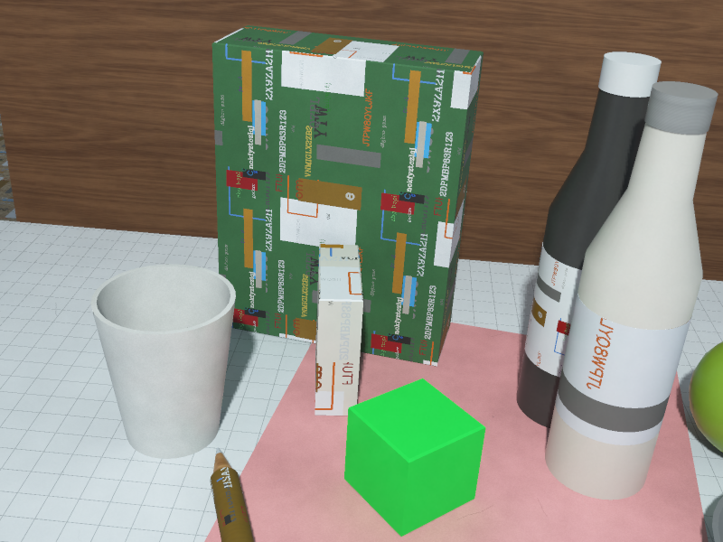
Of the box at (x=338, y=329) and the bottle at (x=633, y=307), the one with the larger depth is the box.
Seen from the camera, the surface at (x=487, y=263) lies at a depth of 73.7 cm.
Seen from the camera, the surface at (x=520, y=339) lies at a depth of 62.6 cm.
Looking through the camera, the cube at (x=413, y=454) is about 42.2 cm away.
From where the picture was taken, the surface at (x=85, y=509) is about 44.9 cm away.
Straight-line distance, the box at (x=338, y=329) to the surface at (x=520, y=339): 18.4 cm.
